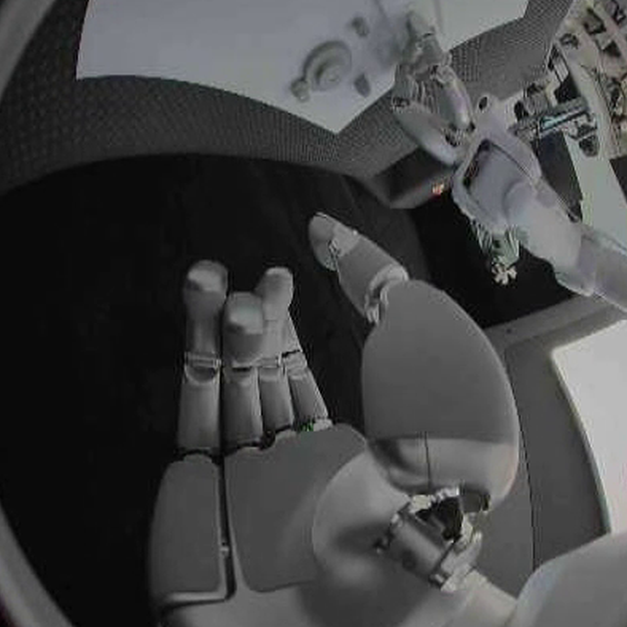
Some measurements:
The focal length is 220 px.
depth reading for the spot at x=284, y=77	191 millimeters.
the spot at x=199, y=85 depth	151 millimeters.
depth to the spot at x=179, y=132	192 millimeters.
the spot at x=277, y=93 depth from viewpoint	210 millimeters.
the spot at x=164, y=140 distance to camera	188 millimeters.
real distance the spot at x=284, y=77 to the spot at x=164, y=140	152 millimeters.
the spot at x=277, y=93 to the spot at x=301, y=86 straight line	31 millimeters.
